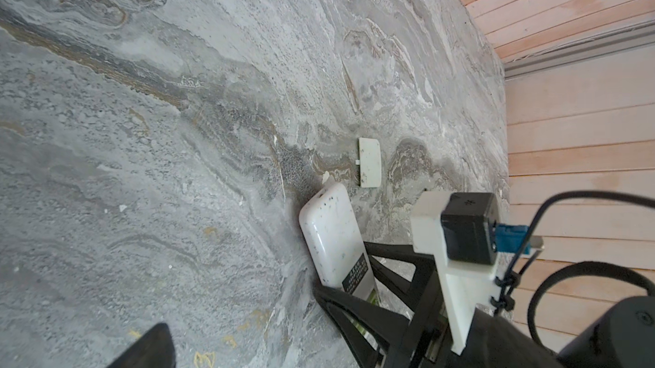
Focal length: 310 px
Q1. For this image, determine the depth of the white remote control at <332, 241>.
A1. The white remote control at <332, 241> sits about 25.3 cm away.

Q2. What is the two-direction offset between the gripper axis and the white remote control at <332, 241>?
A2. The alignment correction needed for the white remote control at <332, 241> in the gripper frame is 0.6 cm to the right and 8.2 cm down.

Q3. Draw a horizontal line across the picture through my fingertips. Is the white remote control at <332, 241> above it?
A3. Yes.

